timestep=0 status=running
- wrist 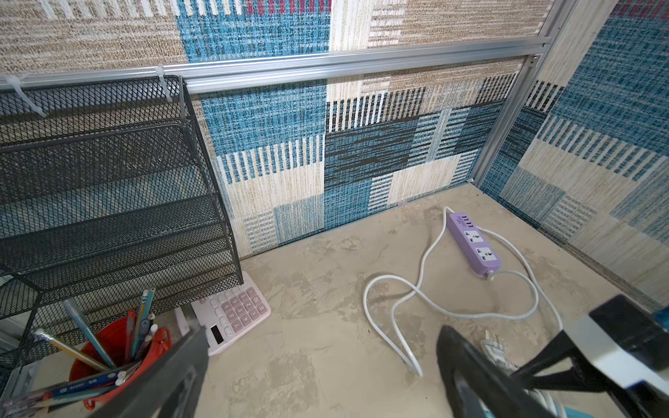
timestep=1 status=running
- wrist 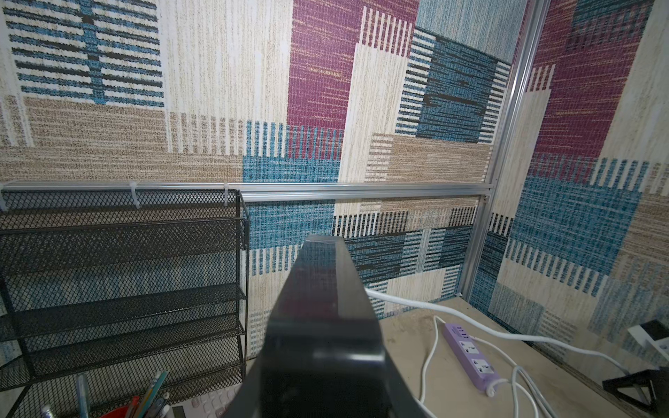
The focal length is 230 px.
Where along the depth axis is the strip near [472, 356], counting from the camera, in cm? Roughly 55.9 cm.
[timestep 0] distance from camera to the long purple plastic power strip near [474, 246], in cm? Roughly 55.3 cm.
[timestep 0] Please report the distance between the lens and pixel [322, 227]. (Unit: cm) Roughly 62.3 cm.
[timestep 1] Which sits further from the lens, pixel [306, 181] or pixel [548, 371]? Pixel [548, 371].
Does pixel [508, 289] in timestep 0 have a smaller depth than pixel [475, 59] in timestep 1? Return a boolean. True
